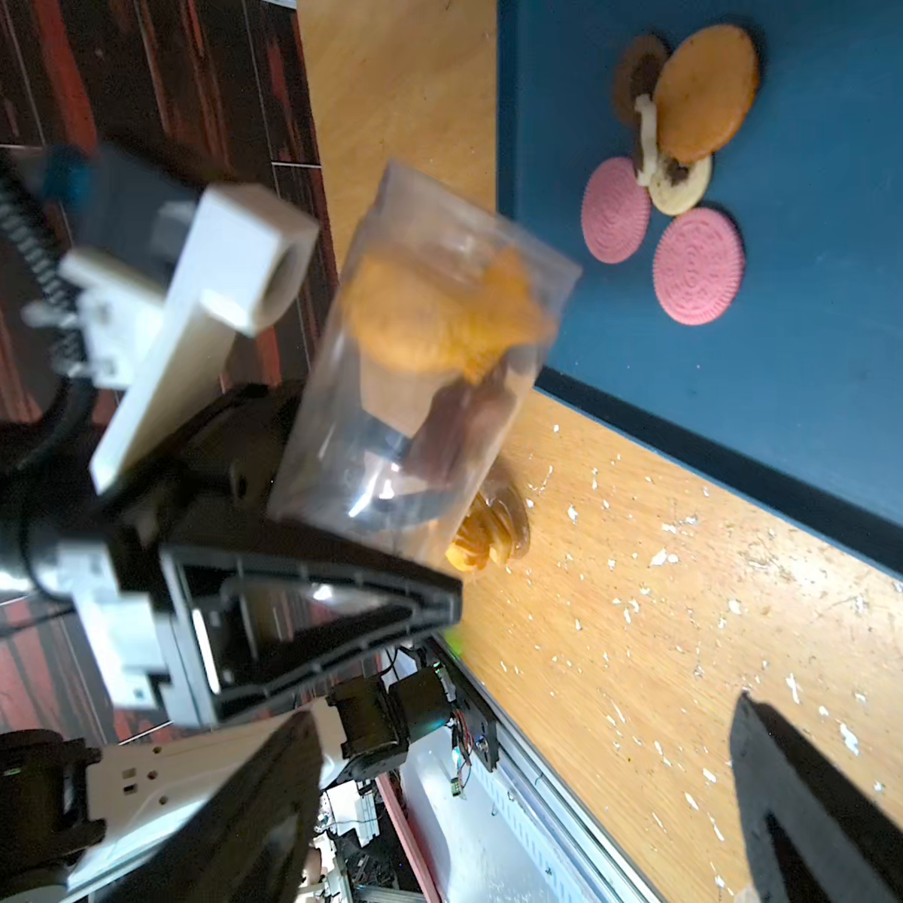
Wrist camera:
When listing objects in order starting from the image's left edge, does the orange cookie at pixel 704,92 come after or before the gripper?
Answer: after
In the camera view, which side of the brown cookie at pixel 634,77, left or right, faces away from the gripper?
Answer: right
